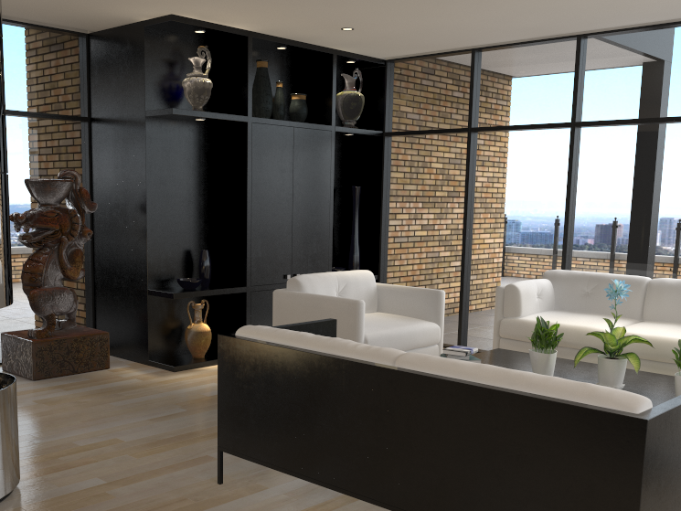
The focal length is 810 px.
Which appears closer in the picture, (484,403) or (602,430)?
(602,430)

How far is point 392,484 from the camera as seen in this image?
315 cm

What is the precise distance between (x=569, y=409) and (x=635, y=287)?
3.87 m

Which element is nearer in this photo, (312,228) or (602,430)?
(602,430)

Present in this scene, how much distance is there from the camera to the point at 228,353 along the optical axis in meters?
3.77

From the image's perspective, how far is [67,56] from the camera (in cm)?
683

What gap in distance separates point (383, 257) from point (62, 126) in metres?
3.31

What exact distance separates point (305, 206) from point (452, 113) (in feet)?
5.34

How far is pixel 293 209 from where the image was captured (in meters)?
7.25

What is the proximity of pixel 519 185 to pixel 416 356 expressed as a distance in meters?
4.37

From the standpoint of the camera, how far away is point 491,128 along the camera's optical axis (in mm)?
7341

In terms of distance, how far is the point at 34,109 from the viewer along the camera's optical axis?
6.63 m

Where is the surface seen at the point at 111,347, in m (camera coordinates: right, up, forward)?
(-2.01, -0.80, 6.92)

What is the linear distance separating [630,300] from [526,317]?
2.55 ft

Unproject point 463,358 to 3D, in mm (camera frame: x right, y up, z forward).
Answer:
(749, -629, 4912)

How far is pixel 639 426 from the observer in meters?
2.50

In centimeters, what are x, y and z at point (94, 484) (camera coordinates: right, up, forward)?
(-120, -111, 380)

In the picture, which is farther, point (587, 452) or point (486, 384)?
point (486, 384)

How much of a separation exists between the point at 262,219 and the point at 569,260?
103 inches

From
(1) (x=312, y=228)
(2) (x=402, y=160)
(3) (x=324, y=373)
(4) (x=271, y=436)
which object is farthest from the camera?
(2) (x=402, y=160)

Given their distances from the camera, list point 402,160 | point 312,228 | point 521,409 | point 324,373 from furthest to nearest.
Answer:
point 402,160 > point 312,228 > point 324,373 > point 521,409

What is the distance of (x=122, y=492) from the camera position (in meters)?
3.71

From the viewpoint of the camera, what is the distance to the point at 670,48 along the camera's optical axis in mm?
6382
